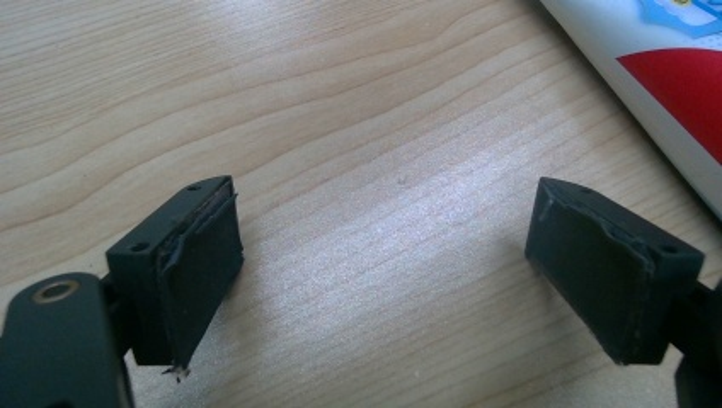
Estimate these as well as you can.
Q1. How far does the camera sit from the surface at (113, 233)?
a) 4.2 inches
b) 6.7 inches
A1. a)

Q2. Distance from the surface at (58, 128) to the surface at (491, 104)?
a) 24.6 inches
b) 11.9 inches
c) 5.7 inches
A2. c)

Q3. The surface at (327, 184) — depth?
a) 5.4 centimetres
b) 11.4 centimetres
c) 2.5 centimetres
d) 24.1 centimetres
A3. b)

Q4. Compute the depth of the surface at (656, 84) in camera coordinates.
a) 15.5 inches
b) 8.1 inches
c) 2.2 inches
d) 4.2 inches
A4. d)

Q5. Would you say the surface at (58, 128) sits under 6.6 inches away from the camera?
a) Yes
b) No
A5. a)

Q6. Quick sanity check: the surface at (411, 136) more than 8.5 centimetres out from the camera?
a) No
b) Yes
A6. b)

